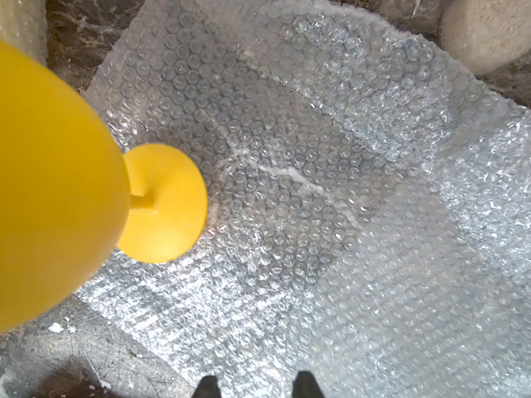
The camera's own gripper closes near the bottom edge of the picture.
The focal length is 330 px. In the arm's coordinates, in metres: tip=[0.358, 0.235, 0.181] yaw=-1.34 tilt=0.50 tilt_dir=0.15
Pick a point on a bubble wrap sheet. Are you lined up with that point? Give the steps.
Bubble wrap sheet: at (425, 254)
Where the gripper would land: (248, 280)
Error right in the picture ≈ 0.141 m
Error up in the picture ≈ 0.020 m
Picture right, in the arm's axes = (cos(yaw), sin(yaw)) = (cos(-1.34), sin(-1.34)) = (0.229, -0.973)
Picture up, in the arm's axes = (-sin(yaw), cos(yaw)) = (0.973, 0.229)
Move = error right × picture right + error up × picture up = 0.141 × (0.229, -0.973) + 0.020 × (0.973, 0.229) = (0.052, -0.133) m
New position = tip + move = (0.358, 0.235) + (0.052, -0.133) = (0.410, 0.102) m
Distance to move = √(0.052² + (-0.133)²) = 0.143 m
Lined up (within 0.02 m)? 0.143 ≥ 0.02, so no
